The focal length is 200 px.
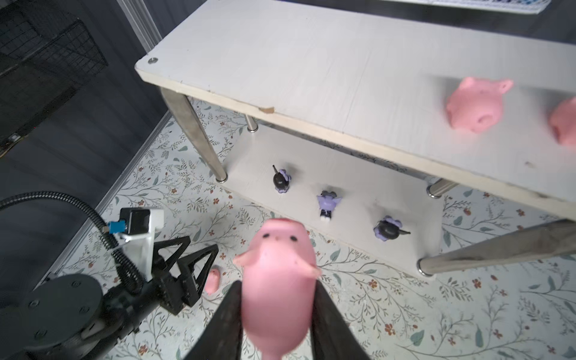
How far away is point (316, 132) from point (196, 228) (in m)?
0.429

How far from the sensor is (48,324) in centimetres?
17.2

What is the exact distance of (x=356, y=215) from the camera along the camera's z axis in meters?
0.432

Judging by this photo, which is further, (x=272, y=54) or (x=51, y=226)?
(x=51, y=226)

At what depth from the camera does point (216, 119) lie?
67.5 centimetres

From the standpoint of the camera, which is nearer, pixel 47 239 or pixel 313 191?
pixel 313 191

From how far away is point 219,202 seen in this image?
539 millimetres

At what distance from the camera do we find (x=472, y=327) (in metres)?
0.385

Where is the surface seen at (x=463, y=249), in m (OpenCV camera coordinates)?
(0.273, 0.101, 0.295)

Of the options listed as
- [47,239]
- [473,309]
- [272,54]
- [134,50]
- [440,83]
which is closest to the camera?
[440,83]

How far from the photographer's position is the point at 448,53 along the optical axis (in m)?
0.222

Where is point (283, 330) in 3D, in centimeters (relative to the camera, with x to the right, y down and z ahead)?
(0.2, 5.4, 7.6)

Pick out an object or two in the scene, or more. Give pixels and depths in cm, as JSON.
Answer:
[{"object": "pink pig toy", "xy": [279, 249], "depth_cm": 7.7}]

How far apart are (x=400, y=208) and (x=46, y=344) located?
528 millimetres

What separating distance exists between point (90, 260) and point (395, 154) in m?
0.673

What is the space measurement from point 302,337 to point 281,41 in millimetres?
278

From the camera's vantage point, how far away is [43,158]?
47.0 cm

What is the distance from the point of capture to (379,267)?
44.2cm
